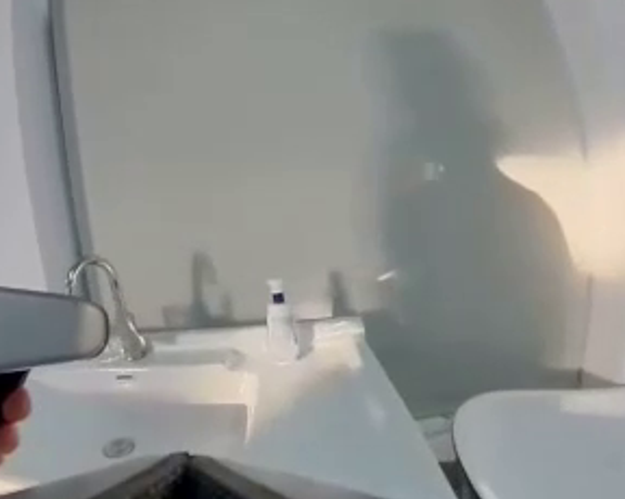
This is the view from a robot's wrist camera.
> What distance separates the faucet at 124,330 from the surface at 359,285? I need it in mm.
566 mm.
